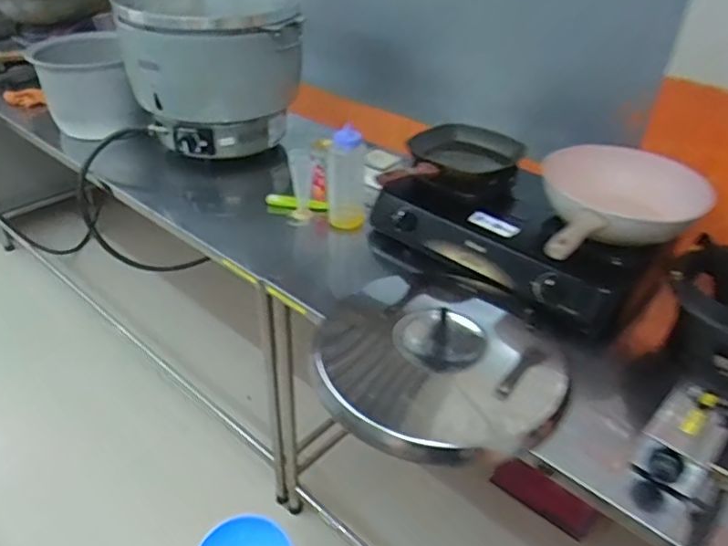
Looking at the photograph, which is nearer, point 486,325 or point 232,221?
point 486,325

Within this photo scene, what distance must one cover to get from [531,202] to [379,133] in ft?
2.689

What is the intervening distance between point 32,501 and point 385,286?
131.8cm

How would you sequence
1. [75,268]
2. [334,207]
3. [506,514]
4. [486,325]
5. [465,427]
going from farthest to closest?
[75,268]
[506,514]
[334,207]
[486,325]
[465,427]

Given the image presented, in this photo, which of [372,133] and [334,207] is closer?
[334,207]

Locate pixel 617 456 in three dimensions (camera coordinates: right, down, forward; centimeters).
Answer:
(38.6, 27.9, 86.8)

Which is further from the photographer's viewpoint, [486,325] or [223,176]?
[223,176]

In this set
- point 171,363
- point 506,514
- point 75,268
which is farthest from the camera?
point 75,268

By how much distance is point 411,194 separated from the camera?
125.1 cm

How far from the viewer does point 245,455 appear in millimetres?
1795

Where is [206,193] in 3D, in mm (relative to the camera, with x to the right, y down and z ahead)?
(-445, -225, 1618)

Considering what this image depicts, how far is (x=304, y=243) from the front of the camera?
1456 mm

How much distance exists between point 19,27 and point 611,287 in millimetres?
2104

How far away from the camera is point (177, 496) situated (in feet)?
5.672

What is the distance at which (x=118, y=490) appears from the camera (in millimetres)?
1753

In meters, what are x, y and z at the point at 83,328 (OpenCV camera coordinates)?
(-1.059, 0.209, 2.139)

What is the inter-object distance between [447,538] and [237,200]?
117.1cm

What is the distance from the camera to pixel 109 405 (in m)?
1.906

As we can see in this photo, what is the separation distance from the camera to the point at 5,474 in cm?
180.0

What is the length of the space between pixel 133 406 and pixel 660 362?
5.213ft

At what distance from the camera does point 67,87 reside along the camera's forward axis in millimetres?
1653

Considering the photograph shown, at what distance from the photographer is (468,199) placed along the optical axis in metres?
1.204

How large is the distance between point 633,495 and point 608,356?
0.316 meters
